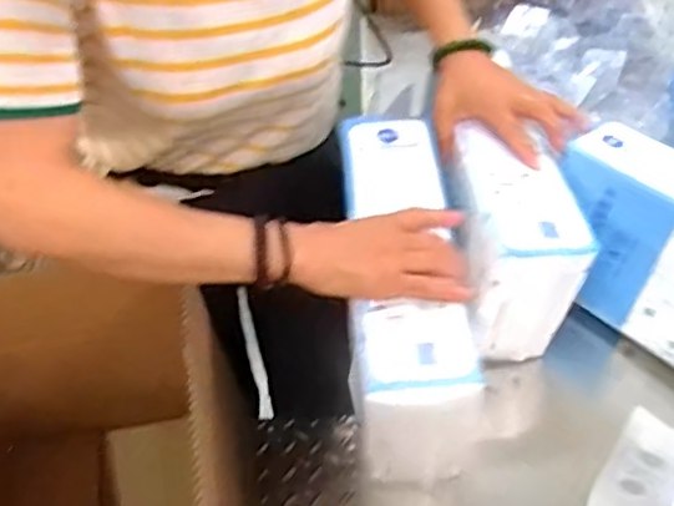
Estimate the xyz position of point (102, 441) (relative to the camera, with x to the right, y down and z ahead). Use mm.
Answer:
(-323, 260, 964)

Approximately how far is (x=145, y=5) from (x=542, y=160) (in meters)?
0.38

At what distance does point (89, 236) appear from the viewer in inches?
20.76

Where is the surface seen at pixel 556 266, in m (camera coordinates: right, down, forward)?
(0.187, 0.011, 0.597)

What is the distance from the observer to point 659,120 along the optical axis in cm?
90.2

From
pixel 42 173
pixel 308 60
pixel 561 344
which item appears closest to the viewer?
pixel 42 173

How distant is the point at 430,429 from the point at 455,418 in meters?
0.02

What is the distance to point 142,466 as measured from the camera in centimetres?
96.1

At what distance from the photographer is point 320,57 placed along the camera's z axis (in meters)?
0.63

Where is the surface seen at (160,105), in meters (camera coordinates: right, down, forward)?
(-0.150, -0.125, 0.592)

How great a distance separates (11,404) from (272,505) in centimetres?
36.7

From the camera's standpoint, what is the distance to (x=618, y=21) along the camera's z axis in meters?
0.95

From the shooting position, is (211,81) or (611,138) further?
(611,138)

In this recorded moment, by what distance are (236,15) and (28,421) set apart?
61.2cm

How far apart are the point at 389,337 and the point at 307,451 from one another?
1.707 ft

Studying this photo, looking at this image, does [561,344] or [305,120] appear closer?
[305,120]

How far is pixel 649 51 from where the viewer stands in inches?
37.55

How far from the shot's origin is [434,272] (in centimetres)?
57.6

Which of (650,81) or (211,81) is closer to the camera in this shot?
(211,81)

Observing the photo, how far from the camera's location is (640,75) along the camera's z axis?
37.83 inches

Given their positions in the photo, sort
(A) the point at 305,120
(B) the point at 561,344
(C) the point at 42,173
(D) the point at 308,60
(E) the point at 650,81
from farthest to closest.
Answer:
1. (E) the point at 650,81
2. (B) the point at 561,344
3. (A) the point at 305,120
4. (D) the point at 308,60
5. (C) the point at 42,173

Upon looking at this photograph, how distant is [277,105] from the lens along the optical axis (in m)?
0.66

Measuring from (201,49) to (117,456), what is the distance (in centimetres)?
61.6
